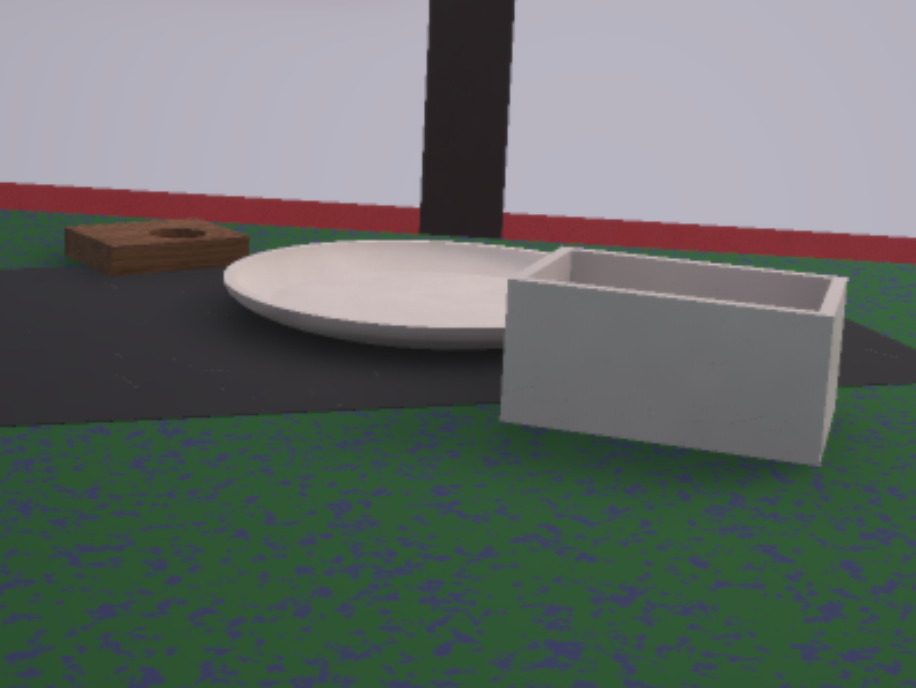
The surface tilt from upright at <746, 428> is 0°.
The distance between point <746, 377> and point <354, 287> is 27.8cm.
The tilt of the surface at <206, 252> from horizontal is 89°.
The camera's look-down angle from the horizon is 15°.
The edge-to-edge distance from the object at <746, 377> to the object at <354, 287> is 1.0cm.
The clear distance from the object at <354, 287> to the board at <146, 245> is 4.4cm.
